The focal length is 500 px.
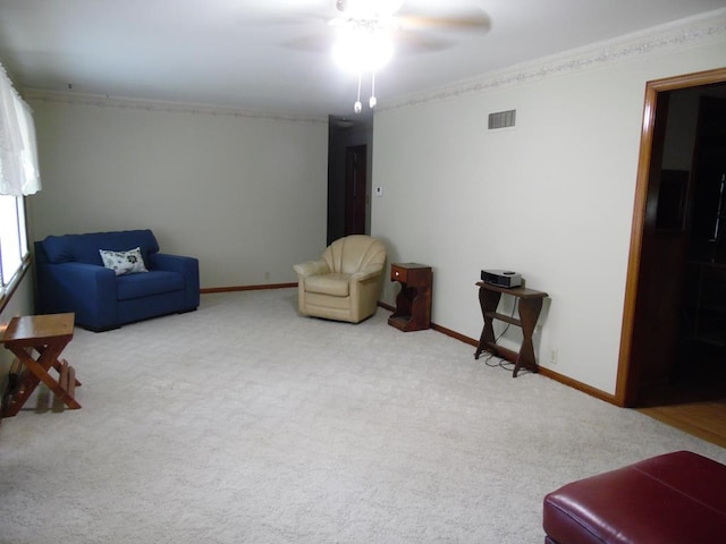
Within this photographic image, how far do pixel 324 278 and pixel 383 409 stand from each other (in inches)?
89.9

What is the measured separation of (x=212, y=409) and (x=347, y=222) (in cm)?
566

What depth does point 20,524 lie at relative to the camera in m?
2.03

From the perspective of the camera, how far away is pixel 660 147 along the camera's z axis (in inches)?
121

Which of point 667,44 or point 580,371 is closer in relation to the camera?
point 667,44

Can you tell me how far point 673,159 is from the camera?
3.50 meters

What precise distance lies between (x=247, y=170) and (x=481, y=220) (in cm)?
344

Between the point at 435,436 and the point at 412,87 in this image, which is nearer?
the point at 435,436

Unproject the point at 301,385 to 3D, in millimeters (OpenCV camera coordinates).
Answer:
(-436, 804, 3521)

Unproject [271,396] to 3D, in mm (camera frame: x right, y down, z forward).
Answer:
(-612, 832, 3344)

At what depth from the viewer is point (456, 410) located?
3.18m

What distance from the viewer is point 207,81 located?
15.3ft

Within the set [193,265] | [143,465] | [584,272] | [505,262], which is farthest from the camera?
[193,265]

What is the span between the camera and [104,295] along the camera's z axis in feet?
15.3

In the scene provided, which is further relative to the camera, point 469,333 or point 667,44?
point 469,333

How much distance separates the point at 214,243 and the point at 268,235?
28.7 inches

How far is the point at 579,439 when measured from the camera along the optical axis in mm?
2828

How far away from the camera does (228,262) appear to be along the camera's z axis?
661cm

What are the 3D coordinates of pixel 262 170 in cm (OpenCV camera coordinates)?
(-134, -135, 664)

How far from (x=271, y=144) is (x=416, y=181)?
236cm

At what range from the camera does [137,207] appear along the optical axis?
5969 mm

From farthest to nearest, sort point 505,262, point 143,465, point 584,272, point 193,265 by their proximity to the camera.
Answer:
point 193,265
point 505,262
point 584,272
point 143,465

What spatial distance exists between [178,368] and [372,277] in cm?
219
